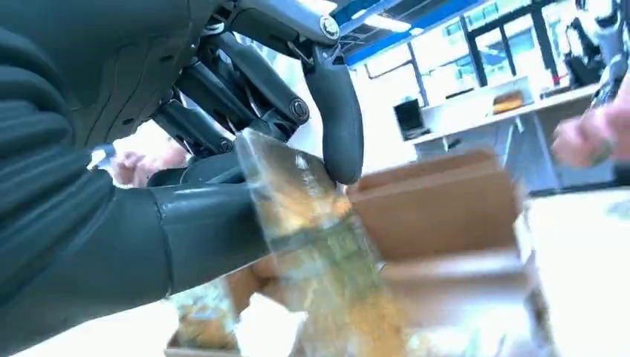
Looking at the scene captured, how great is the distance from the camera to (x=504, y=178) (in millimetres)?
202

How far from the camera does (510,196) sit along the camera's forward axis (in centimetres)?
20.2

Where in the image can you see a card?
(296, 198)

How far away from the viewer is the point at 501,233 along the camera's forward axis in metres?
0.213

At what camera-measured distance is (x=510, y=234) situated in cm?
21.0
